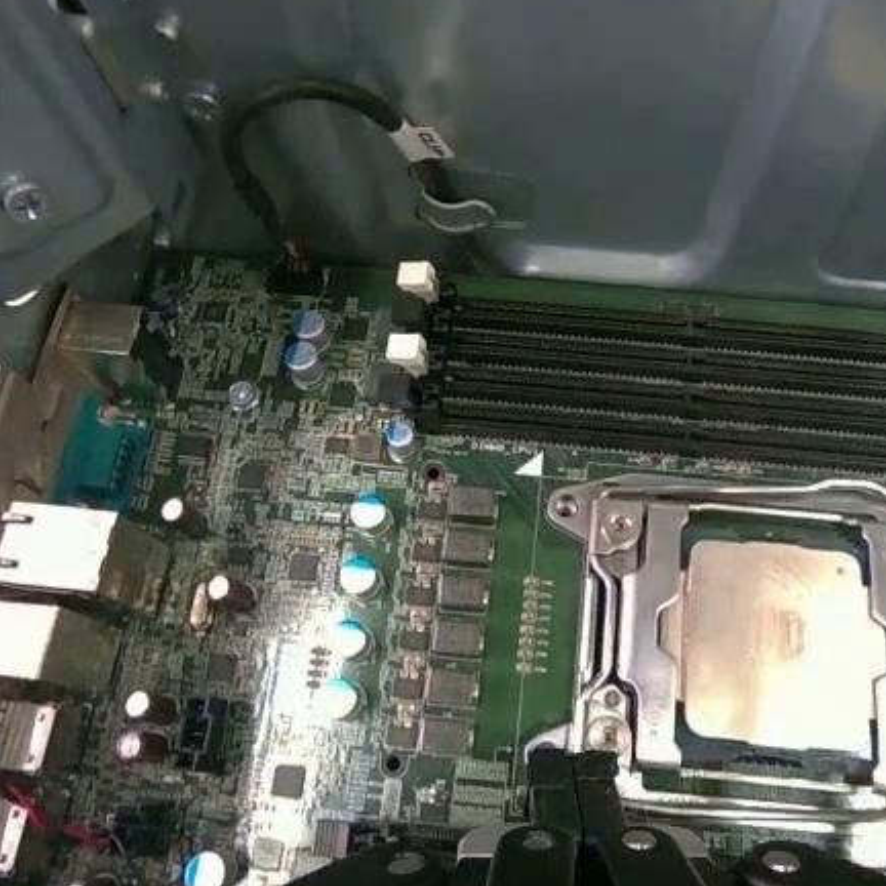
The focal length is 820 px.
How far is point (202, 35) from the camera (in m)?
0.15
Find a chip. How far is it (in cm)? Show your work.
Position in the image: (448, 737)
Edge pixels: (421, 737), (472, 737)
Size in the image = 472 - 421 = 51 px
True size ≈ 1.1 cm
Depth = focal length × true size / size in the image = 820 × 1.1 / 51 = 17.7 cm
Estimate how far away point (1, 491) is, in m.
0.16
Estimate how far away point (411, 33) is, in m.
0.15
